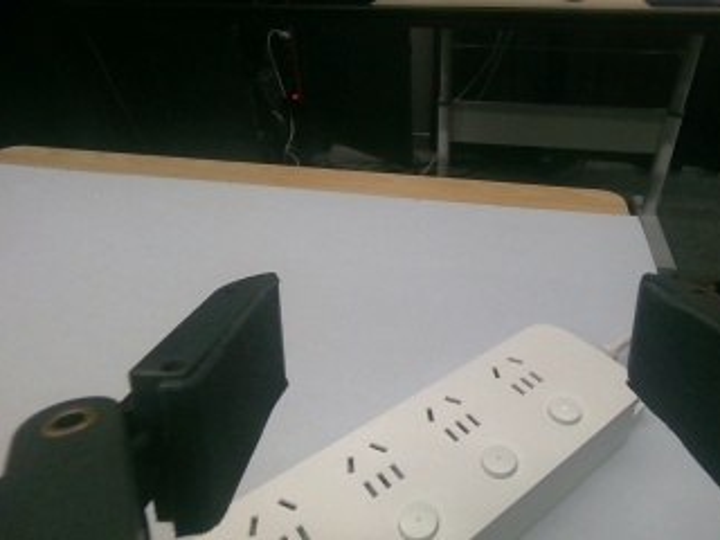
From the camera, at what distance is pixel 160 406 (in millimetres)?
65

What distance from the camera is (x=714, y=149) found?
207.0 cm

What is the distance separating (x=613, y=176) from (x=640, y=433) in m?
2.161

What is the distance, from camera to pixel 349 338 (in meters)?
0.309

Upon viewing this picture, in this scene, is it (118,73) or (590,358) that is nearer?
(590,358)

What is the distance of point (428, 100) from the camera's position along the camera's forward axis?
7.006 ft

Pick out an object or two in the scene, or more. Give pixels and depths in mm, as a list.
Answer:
- white rectangular plastic power strip (455, 448): 203 mm

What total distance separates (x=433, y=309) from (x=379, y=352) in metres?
0.054

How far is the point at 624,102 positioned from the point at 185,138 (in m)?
1.723

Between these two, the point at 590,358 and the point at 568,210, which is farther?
the point at 568,210

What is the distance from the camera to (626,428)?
22.2 centimetres

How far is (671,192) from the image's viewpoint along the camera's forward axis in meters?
1.963

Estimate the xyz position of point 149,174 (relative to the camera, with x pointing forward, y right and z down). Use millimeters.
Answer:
(608, -250, -115)

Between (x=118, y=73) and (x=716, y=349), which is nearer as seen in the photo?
(x=716, y=349)

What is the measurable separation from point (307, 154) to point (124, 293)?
6.428ft

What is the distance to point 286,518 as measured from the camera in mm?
184

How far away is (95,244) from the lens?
43.2cm

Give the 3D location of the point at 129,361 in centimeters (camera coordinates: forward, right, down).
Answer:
(30.8, -13.9, 5.5)
